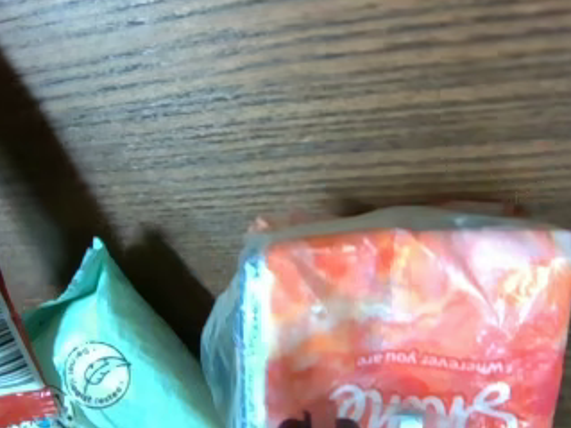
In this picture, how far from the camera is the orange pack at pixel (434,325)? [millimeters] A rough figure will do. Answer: 91
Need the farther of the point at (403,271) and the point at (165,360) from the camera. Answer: point at (165,360)
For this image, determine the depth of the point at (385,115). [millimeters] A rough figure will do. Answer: 112
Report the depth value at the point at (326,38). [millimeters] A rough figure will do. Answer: 110
